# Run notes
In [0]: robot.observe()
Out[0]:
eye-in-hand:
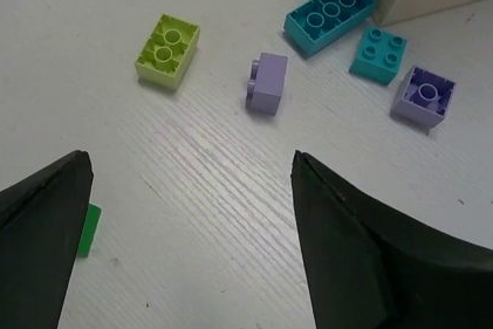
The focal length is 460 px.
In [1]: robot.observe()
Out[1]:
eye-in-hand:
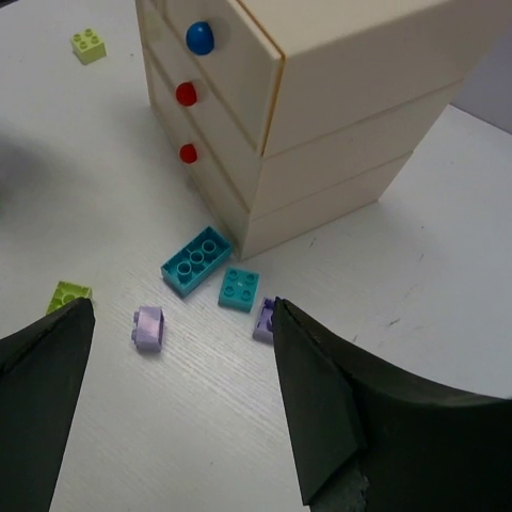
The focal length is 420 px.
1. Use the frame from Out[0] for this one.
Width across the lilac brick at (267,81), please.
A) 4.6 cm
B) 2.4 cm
B
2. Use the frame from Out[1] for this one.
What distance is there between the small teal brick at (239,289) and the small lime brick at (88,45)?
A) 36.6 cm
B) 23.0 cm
A
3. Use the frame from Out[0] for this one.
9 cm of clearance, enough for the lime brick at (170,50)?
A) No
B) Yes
B
